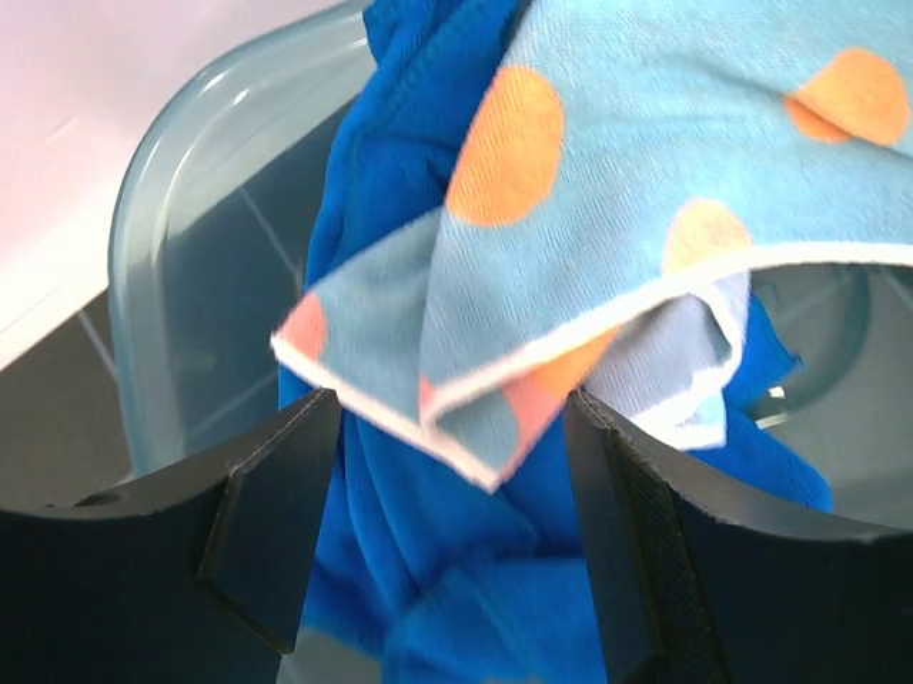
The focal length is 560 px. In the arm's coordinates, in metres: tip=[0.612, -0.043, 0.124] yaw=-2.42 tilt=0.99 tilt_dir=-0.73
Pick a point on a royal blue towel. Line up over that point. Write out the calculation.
Royal blue towel: pixel (445, 577)
Going straight down, the gripper lands at: (463, 407)
Error right in the picture ~ -0.008 m
Error up in the picture ~ -0.058 m
Picture right, in the arm's axes = (cos(yaw), sin(yaw)) = (cos(-2.42), sin(-2.42)) = (-0.751, -0.661)
Picture up, in the arm's axes = (-sin(yaw), cos(yaw)) = (0.661, -0.751)
Move = error right * picture right + error up * picture up = -0.008 * (-0.751, -0.661) + (-0.058) * (0.661, -0.751) = (-0.032, 0.049) m
Target = tip + move = (0.612, -0.043) + (-0.032, 0.049) = (0.580, 0.006) m
Distance to move = sqrt((-0.032)**2 + 0.049**2) = 0.059 m
Lined up to begin with (within 0.02 m)? 0.059 >= 0.02, so no
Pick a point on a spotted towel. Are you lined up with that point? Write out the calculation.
Spotted towel: pixel (664, 148)
Going straight down, the gripper lands at: (463, 407)
Error right in the picture ~ 0.064 m
Error up in the picture ~ 0.085 m
Picture right, in the arm's axes = (cos(yaw), sin(yaw)) = (cos(-2.42), sin(-2.42)) = (-0.751, -0.661)
Picture up, in the arm's axes = (-sin(yaw), cos(yaw)) = (0.661, -0.751)
Move = error right * picture right + error up * picture up = 0.064 * (-0.751, -0.661) + 0.085 * (0.661, -0.751) = (0.008, -0.106) m
Target = tip + move = (0.612, -0.043) + (0.008, -0.106) = (0.620, -0.149) m
Distance to move = sqrt(0.008**2 + (-0.106)**2) = 0.106 m
Lined up (within 0.02 m)? 0.106 >= 0.02, so no
